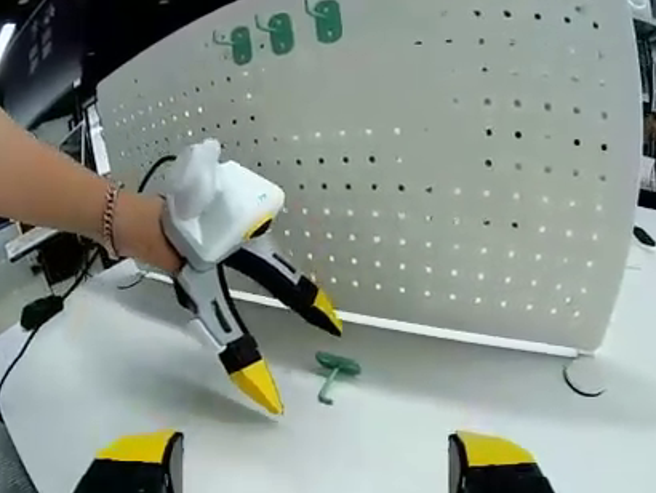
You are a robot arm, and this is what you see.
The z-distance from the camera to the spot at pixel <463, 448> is 84 mm.
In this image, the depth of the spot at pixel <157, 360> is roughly 331 mm.
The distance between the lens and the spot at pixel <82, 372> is 310 mm.
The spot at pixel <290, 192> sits 354 mm from the camera.
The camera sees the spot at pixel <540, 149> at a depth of 228 mm.
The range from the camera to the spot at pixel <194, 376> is 306 mm.
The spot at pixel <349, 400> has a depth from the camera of 266 mm.
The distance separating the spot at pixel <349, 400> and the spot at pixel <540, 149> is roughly 264 mm.
